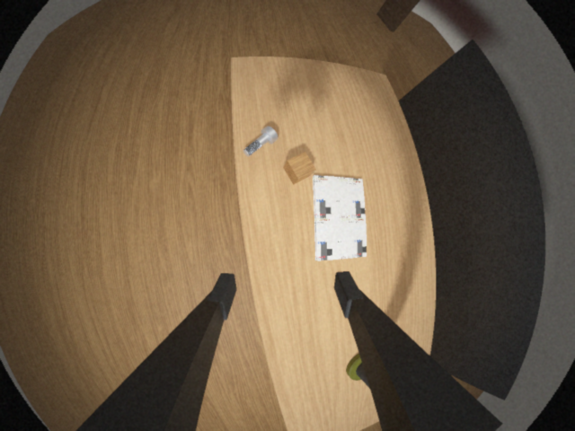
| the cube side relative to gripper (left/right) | Right |
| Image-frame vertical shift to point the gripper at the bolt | Up |
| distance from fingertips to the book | 34.1 centimetres |
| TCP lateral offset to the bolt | Left by 4.6 centimetres |
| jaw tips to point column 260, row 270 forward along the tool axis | 25.5 centimetres |
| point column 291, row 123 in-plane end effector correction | Right by 1.8 centimetres, then up by 14.6 centimetres |
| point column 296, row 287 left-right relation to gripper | Right |
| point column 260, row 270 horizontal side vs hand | Left |
